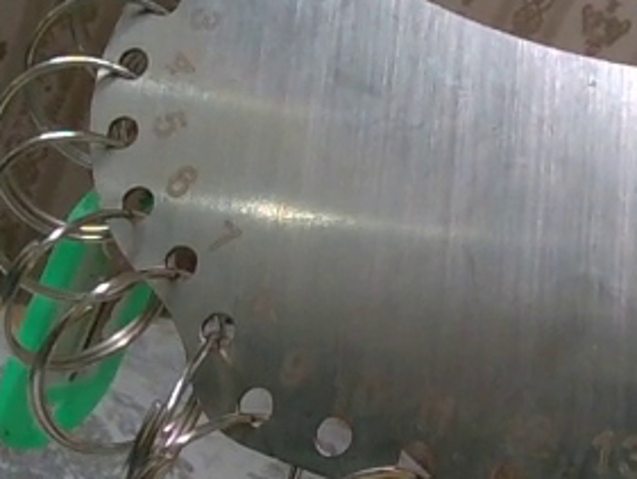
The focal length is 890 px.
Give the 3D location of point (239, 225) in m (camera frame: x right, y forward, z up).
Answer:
(-0.009, 0.103, 0.001)

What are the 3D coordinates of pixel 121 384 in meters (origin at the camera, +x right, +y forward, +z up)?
(-0.134, 0.634, -0.101)

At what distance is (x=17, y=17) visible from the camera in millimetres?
680

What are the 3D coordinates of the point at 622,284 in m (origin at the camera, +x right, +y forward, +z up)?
(0.031, 0.087, -0.005)

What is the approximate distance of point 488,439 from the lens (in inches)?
3.54

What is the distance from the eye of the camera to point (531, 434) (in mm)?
88

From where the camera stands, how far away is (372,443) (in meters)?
0.09

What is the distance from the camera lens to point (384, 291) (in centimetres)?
9.6

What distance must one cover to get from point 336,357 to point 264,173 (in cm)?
2.2

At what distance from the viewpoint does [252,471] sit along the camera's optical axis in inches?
23.32

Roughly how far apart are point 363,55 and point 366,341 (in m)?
0.03

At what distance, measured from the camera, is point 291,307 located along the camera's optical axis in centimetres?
10.0

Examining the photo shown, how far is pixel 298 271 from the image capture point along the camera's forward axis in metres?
0.10

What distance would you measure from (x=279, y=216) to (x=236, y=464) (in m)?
0.52

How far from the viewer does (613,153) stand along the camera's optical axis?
8.9 cm
